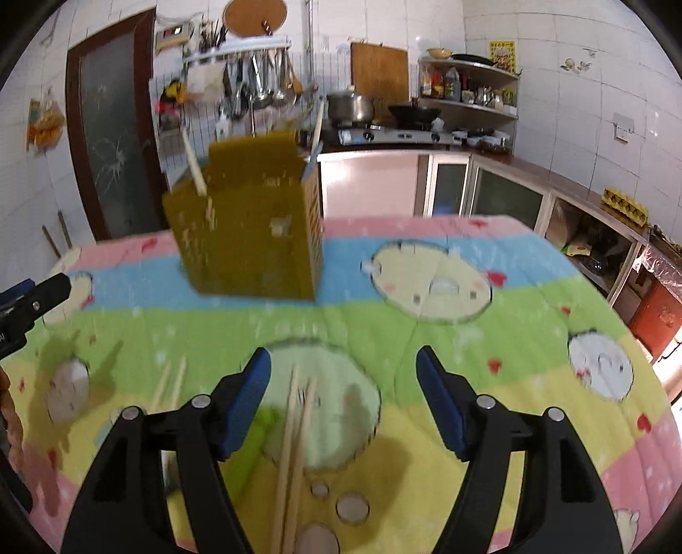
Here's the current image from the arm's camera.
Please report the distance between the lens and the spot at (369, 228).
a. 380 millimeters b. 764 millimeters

a

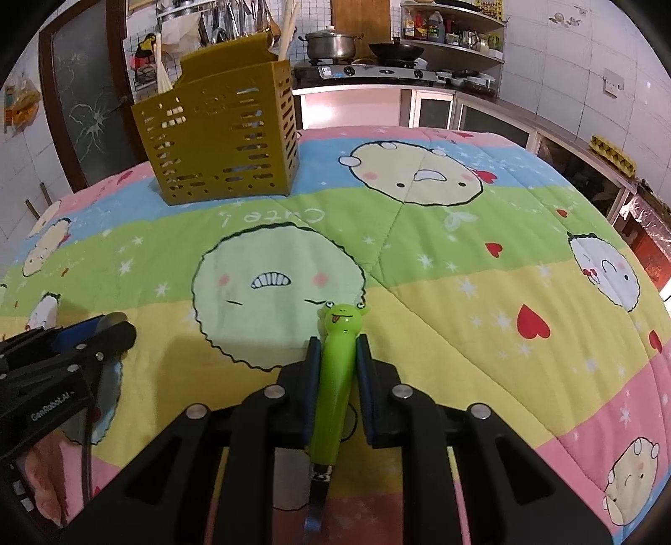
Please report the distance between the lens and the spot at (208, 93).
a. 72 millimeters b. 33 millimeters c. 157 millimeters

c

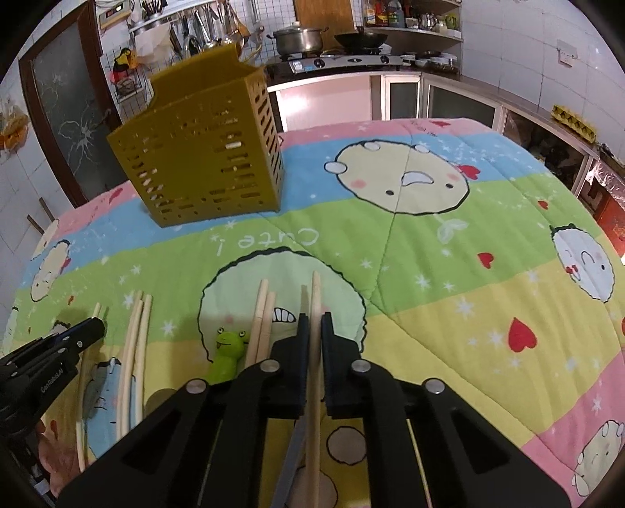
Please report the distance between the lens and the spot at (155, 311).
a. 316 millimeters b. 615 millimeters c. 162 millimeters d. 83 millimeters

c

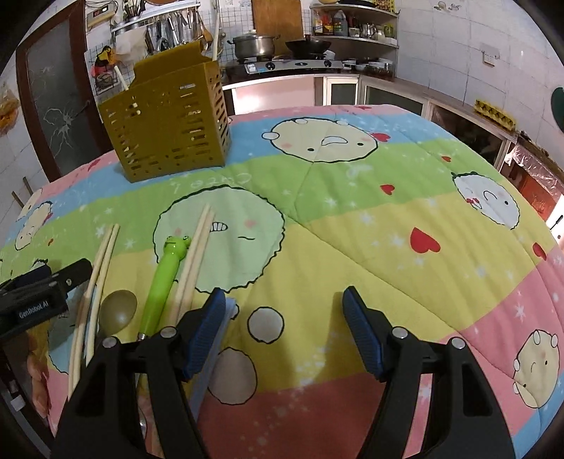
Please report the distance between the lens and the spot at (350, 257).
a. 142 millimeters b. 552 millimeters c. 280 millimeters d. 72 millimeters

a

